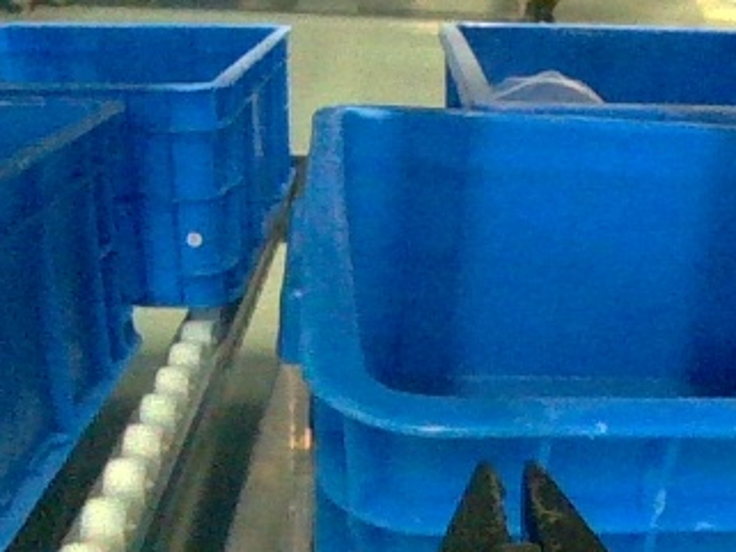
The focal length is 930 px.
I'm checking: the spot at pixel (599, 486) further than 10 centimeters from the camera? yes
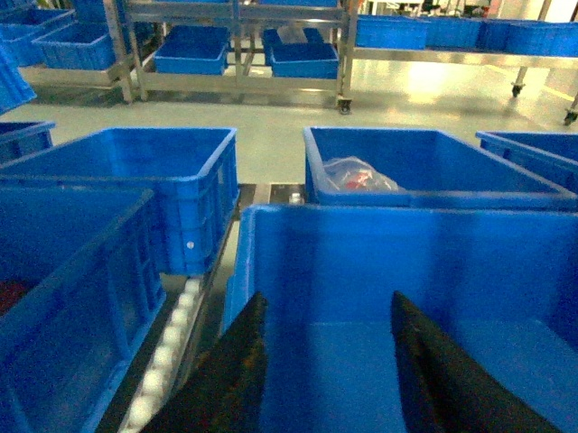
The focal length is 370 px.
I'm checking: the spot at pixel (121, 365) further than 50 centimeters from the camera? no
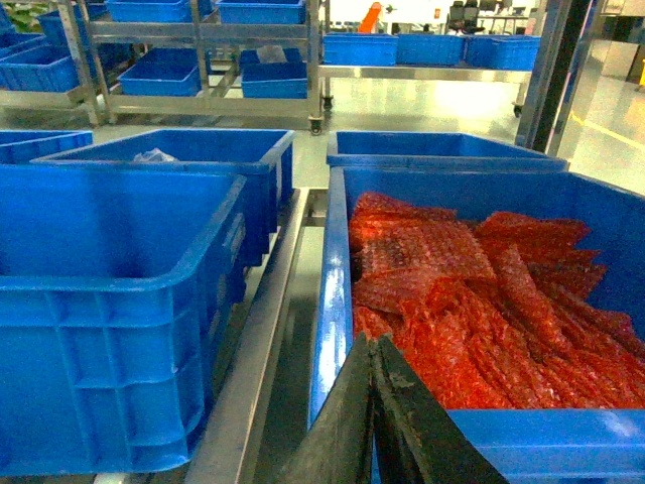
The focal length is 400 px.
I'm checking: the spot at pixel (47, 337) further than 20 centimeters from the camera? yes
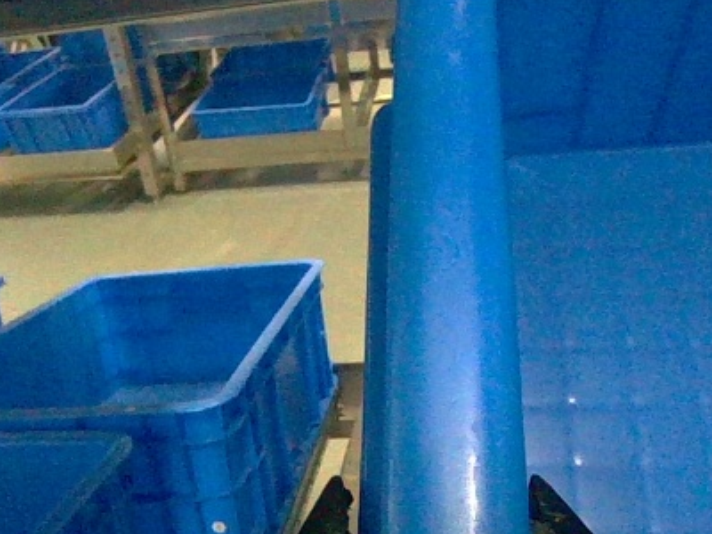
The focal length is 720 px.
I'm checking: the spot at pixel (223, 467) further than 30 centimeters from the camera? yes
